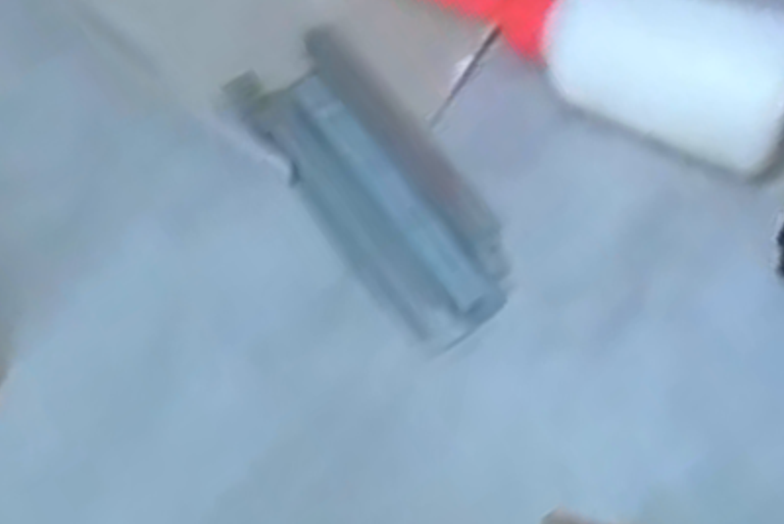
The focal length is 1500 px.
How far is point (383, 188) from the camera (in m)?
0.581
